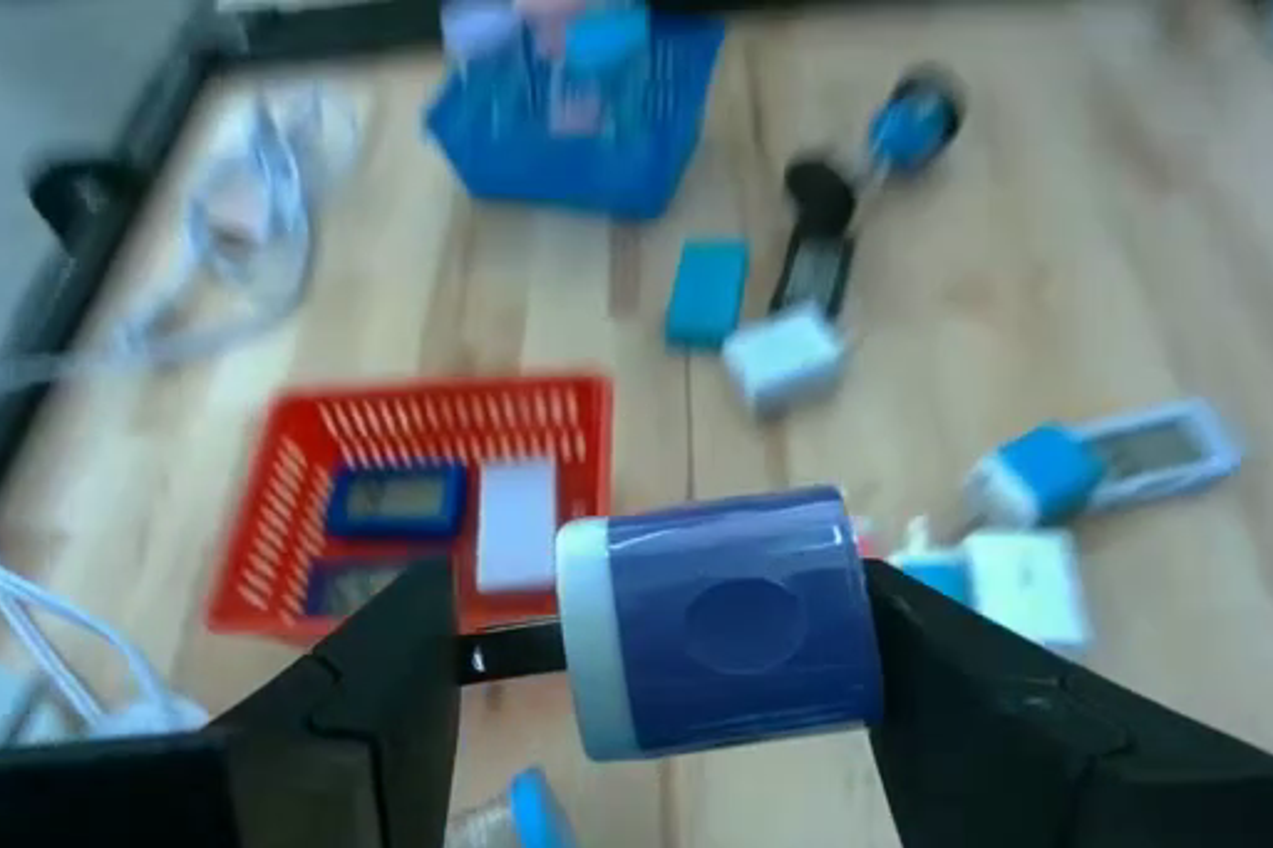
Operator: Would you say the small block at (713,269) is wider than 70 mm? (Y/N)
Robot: N
